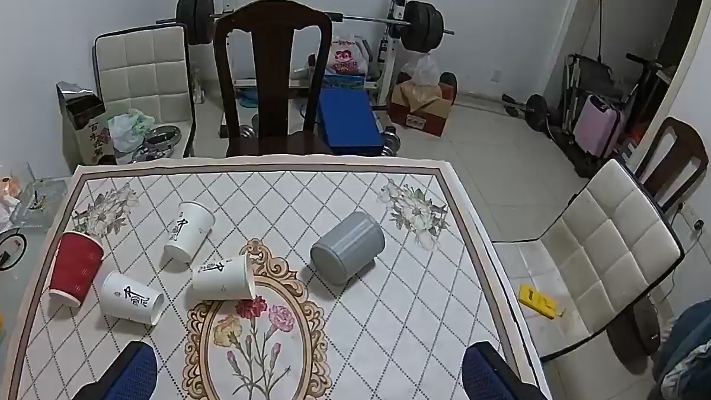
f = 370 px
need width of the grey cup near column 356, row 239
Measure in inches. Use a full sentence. Edge to edge, the grey cup near column 356, row 239 spans 3.1 inches.
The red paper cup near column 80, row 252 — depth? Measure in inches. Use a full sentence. In camera coordinates, the red paper cup near column 80, row 252 has a depth of 20.7 inches.
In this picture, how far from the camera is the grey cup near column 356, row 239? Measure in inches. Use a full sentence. The camera is separated from the grey cup near column 356, row 239 by 22.4 inches.
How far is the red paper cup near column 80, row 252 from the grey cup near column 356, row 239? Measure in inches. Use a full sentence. From the red paper cup near column 80, row 252 to the grey cup near column 356, row 239 it is 18.2 inches.
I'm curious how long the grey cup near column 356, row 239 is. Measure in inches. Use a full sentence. Along its longest axis, the grey cup near column 356, row 239 measures 4.9 inches.
